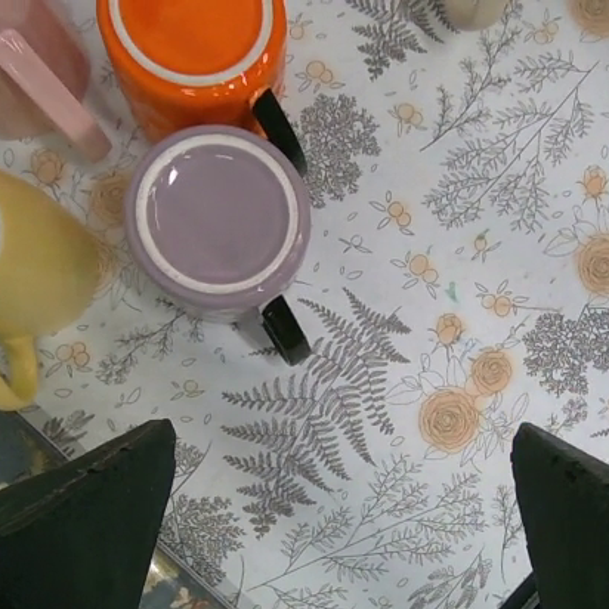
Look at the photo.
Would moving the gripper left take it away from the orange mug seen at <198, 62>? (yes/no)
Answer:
No
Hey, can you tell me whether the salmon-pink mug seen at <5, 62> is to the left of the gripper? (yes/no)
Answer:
Yes
